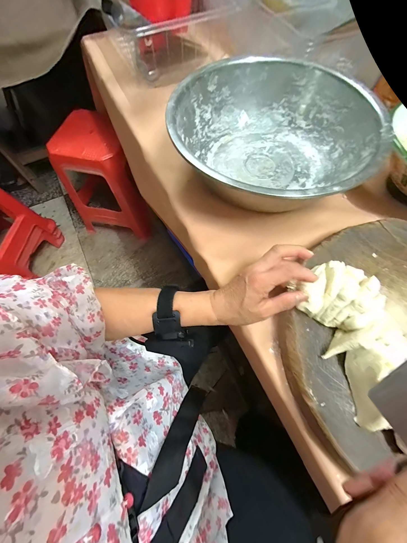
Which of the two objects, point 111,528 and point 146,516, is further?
point 146,516

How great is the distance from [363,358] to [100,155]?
3.180ft

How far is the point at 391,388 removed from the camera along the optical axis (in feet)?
0.588

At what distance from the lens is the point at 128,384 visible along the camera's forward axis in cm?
30.2

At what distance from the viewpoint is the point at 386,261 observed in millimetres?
304

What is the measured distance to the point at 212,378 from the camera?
90.4cm

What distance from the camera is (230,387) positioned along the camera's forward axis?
875mm

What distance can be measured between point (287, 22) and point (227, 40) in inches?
5.74

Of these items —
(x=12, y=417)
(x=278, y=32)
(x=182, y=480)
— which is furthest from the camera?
(x=278, y=32)

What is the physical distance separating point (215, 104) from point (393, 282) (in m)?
0.454

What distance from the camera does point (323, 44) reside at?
42.7 centimetres

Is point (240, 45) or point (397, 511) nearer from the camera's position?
point (397, 511)

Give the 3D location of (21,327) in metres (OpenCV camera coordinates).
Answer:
(-0.129, 0.039, 0.149)

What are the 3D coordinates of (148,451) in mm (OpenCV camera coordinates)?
(-62, 204, 239)

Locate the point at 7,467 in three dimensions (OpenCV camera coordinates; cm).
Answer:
(-12.6, 12.6, 13.6)

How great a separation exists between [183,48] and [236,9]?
0.143m

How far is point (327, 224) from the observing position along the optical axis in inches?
14.36

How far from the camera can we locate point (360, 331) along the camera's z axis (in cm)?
23.2

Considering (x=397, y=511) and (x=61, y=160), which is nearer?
(x=397, y=511)

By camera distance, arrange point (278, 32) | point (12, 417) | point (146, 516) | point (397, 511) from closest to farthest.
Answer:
point (397, 511), point (12, 417), point (146, 516), point (278, 32)

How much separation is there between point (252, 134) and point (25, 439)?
58.1 centimetres

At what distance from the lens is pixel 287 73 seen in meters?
0.410

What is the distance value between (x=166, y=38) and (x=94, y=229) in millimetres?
945
